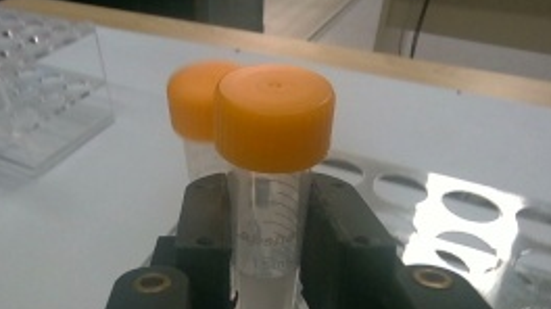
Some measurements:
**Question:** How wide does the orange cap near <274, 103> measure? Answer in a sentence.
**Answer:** Width-wise, the orange cap near <274, 103> comes in at 18 millimeters.

